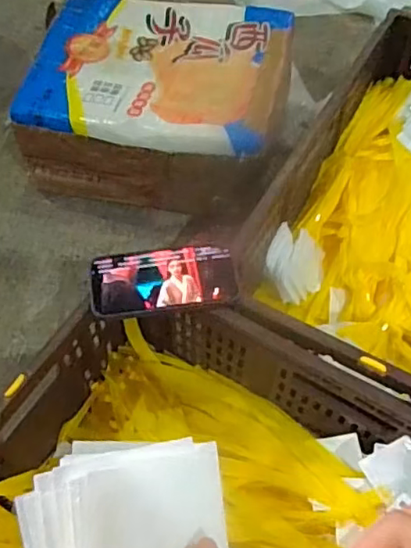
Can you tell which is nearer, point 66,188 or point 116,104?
point 116,104

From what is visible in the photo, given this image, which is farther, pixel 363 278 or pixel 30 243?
pixel 30 243

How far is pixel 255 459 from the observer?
685 millimetres

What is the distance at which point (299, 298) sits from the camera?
88.1cm

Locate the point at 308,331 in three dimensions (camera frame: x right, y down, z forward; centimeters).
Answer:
(11.0, 6.3, 64.4)

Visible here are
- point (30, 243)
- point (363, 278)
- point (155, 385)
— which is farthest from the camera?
point (30, 243)

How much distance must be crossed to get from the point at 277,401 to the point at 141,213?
0.450 meters

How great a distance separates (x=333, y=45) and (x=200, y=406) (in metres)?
0.885

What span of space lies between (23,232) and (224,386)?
46.4 centimetres

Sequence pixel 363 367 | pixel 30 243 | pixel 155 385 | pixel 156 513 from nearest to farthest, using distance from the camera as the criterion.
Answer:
1. pixel 156 513
2. pixel 363 367
3. pixel 155 385
4. pixel 30 243

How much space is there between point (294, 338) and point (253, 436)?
0.142 metres

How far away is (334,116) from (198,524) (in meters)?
0.679

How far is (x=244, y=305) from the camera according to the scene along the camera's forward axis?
0.654 meters

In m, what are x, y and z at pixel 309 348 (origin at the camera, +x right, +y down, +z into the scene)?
(0.112, 0.080, 0.644)

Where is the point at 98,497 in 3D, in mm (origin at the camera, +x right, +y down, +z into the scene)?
(-50, 106, 274)

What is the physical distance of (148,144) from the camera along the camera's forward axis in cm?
86.6

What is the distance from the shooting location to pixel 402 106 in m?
0.981

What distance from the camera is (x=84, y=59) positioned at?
0.945 m

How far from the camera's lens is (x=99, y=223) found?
3.315ft

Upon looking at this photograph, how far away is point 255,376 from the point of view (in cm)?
70.4

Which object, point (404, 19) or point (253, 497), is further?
point (404, 19)

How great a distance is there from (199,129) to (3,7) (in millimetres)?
744

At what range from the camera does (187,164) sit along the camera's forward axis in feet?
2.897
